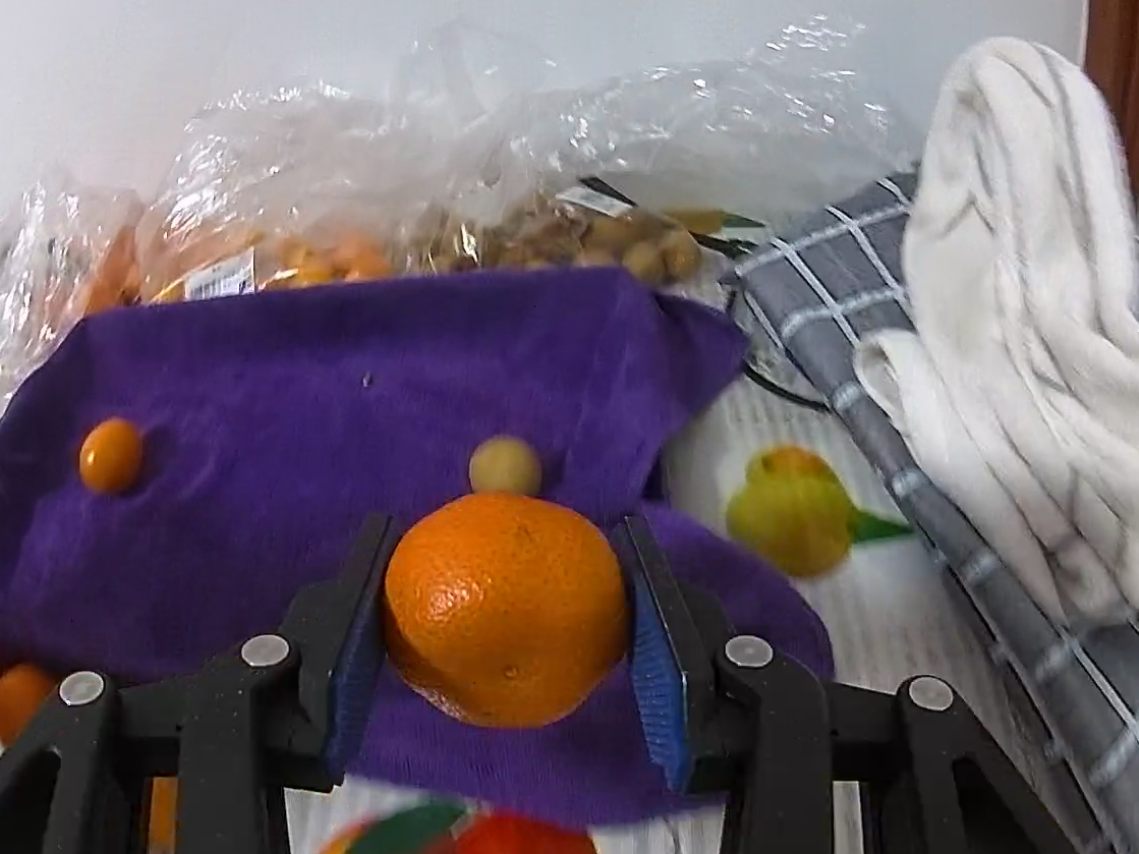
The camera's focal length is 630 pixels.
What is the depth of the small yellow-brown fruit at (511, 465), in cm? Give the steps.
True size ≈ 2.6 cm
Endpoints: (468, 464), (541, 467)
Apparent size = √((541 − 468)² + (467 − 464)²) = 73 px
Depth = focal length × true size ÷ apparent size = 630 × 2.6 ÷ 73 = 22.4 cm
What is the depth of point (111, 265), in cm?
35.7
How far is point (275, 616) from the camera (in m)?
0.20
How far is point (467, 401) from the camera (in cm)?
27.8
